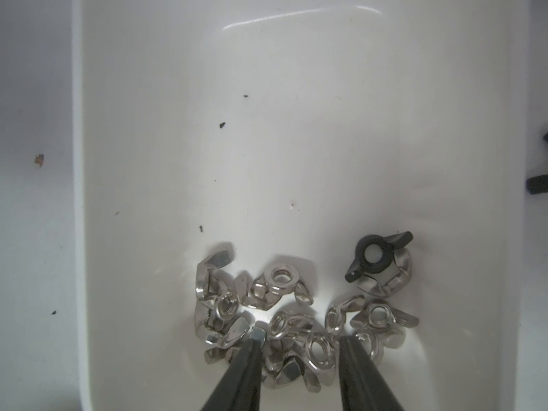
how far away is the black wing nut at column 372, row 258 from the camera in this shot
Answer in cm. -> About 13 cm
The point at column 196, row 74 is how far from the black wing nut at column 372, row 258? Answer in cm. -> About 15 cm
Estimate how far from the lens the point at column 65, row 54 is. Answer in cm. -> About 17 cm
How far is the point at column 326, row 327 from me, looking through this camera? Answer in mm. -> About 132 mm
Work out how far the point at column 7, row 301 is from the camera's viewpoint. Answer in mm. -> About 178 mm
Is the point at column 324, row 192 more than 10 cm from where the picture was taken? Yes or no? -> Yes
